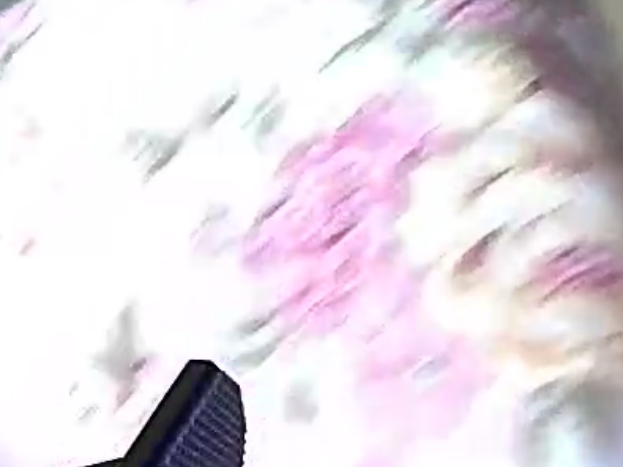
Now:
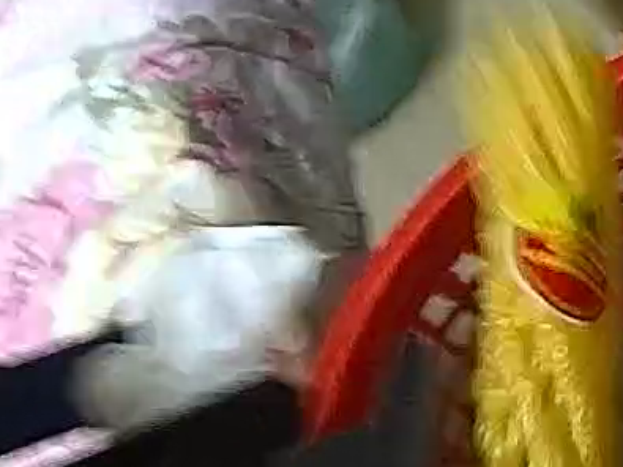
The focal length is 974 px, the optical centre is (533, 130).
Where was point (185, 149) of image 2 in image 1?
[529, 86]
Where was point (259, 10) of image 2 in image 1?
out of view
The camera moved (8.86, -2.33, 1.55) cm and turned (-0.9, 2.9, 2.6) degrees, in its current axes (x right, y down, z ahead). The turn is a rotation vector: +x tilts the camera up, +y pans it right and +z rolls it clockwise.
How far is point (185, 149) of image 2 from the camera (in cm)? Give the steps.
Same point in image 1: (529, 86)
Lens distortion: too large to triangulate
Depth by eye ≈ 28.5 cm
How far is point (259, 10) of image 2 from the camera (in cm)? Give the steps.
Same point in image 1: out of view, so can't triangulate
Depth by eye ≈ 36.9 cm
